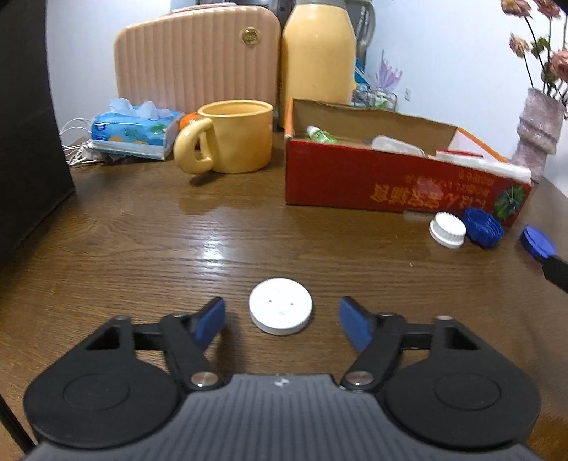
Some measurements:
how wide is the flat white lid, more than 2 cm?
yes
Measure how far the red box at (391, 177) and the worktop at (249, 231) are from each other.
14.5 cm
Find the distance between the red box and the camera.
23.8 cm
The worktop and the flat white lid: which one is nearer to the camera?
the flat white lid
